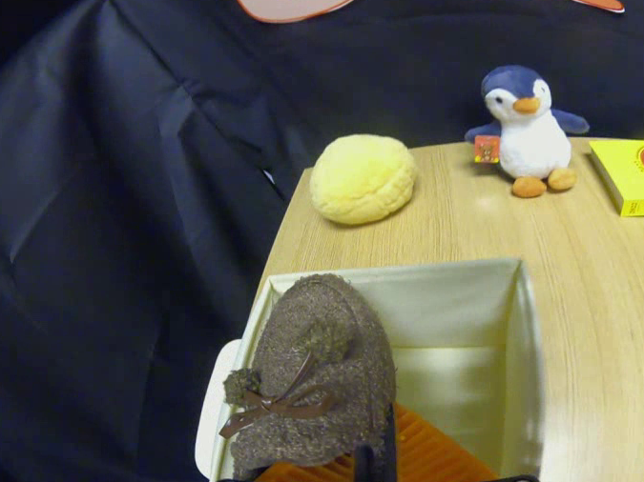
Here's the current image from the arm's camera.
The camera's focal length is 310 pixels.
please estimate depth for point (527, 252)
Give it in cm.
33.7 cm
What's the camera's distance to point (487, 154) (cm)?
41.1 cm
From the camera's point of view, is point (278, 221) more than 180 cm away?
no
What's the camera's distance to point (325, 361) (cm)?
12.3 cm
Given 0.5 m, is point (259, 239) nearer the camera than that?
no
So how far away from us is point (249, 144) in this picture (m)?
0.783 m
